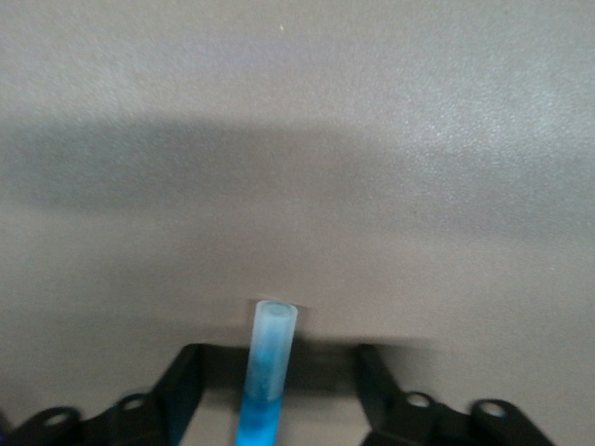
How far is the blue marker @ (269, 365) located from the point at (275, 278)?
Answer:
3.2cm.
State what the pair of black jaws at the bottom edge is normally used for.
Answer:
Gripping and picking up objects.
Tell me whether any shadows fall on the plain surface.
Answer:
Yes, there are shadows.
Has the blue marker @ (269, 365) got more than 40cm of space between it and the camera? Yes or no?
Answer:
No.
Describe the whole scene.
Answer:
A slim blue cylinder with a paler, translucent end sits at the bottom of the view, between two black gripper fingers. Behind it is a plain greyish-beige surface with soft shadows and a shiny patch of light at the upper right.
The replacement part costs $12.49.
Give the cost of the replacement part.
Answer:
$12.49
please estimate depth for the point at (487, 125)
Answer:
12.6cm.
